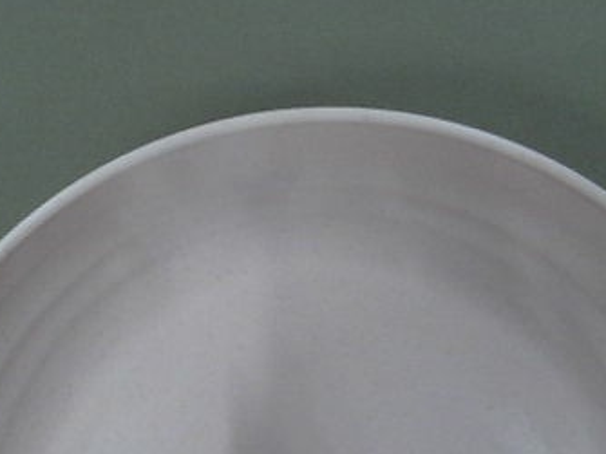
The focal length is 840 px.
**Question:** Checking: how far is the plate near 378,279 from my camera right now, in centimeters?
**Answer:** Roughly 20.0 cm.

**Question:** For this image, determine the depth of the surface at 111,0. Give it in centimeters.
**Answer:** 20.7 cm.

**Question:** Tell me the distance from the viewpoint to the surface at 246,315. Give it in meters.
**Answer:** 0.198 m from the camera.

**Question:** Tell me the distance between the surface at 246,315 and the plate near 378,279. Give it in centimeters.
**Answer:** They're about 3.2 cm apart.

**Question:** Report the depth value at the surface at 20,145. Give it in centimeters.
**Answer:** The camera is 20.3 cm from the surface at 20,145.

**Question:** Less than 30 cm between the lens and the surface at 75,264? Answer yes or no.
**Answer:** yes

